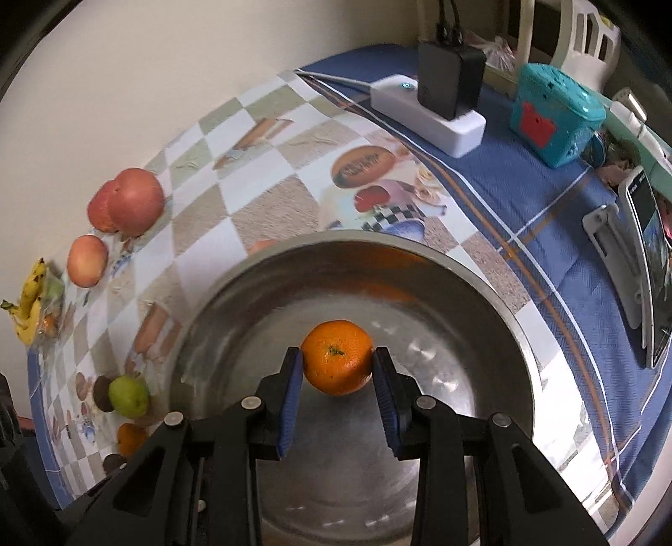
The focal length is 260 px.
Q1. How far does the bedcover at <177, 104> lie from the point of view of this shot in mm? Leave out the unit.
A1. No bedcover in view

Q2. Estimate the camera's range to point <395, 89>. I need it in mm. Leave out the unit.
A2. 191

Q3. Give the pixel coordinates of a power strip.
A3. <429, 114>

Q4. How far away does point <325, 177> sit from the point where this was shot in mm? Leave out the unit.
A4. 191

